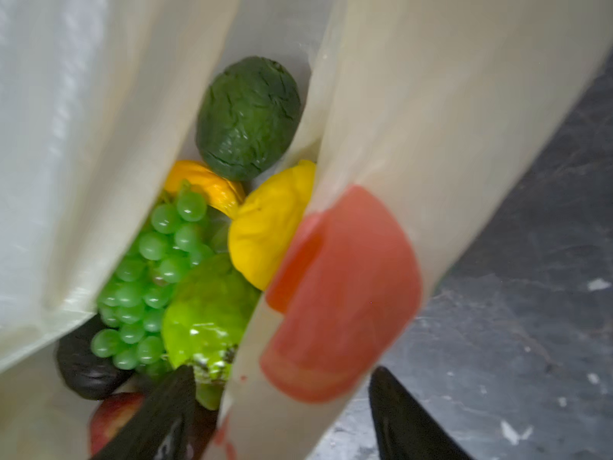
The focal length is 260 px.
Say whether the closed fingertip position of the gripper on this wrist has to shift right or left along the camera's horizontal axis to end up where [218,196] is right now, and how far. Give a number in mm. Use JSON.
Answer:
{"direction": "left", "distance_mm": 46}

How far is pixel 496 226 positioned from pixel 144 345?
224 mm

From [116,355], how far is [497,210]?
251 millimetres

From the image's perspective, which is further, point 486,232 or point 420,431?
point 486,232

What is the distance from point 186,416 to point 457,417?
0.136 m

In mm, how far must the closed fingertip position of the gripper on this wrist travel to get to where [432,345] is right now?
95

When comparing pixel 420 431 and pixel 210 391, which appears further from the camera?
pixel 210 391

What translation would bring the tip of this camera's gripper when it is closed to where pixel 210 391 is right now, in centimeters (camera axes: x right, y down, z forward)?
(-3.6, 2.3, 2.7)

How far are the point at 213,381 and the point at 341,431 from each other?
0.300ft

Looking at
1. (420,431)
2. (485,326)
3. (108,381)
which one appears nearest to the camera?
(420,431)

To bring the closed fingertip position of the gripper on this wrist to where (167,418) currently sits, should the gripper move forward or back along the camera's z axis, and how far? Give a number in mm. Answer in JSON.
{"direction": "back", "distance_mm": 25}

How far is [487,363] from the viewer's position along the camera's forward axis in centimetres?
13.9

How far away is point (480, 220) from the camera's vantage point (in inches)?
5.55

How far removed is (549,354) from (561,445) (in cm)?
3.7

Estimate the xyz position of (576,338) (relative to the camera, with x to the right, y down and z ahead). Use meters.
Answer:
(0.121, 0.046, 0.129)

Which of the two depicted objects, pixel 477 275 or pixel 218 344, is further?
pixel 477 275

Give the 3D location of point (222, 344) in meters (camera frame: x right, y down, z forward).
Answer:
(-0.040, 0.050, 0.117)

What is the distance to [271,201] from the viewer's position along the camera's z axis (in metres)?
0.125

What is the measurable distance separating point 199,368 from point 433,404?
125 millimetres

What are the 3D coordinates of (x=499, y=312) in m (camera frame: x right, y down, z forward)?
(0.096, 0.039, 0.139)

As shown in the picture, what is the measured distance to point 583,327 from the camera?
129 millimetres

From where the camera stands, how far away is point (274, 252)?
123 millimetres

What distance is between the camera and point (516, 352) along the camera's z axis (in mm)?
136

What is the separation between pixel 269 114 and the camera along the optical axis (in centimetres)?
13.7

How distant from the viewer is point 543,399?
0.132 m

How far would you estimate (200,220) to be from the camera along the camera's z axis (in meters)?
0.160

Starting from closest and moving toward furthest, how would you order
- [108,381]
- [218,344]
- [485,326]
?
[218,344], [485,326], [108,381]
